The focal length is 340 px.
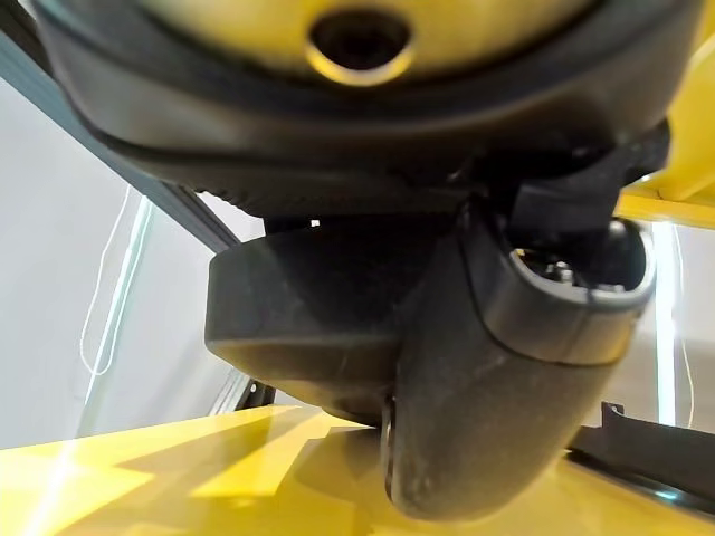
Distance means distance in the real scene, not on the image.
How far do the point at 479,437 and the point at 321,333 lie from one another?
39 millimetres

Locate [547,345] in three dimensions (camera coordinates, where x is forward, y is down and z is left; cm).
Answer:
(5.6, 1.0, -2.9)

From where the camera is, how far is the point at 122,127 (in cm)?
5.3

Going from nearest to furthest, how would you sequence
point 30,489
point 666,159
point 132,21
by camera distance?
point 132,21, point 666,159, point 30,489

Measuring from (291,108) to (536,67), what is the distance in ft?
0.111

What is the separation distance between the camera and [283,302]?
80 millimetres

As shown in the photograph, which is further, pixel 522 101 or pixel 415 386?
pixel 415 386

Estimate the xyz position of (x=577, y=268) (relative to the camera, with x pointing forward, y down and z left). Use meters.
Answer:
(0.061, -0.003, -0.037)

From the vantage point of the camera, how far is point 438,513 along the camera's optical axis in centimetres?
7.7

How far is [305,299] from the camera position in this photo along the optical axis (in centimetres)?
7.8

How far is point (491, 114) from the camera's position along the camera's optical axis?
0.156 feet

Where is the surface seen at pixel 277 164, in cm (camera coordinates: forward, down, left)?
(5.6, -2.0, 1.6)

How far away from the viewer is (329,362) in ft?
0.257

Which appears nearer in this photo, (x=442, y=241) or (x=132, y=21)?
(x=132, y=21)

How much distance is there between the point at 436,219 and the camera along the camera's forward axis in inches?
2.82

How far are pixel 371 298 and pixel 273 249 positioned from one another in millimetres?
28

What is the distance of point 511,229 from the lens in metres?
0.060

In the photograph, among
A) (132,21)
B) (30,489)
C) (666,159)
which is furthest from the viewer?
(30,489)

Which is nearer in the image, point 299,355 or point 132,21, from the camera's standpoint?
point 132,21

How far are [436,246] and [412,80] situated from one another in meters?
0.031

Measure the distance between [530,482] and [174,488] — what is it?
92mm

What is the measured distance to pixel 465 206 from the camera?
0.060 m

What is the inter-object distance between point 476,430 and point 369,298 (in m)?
0.034
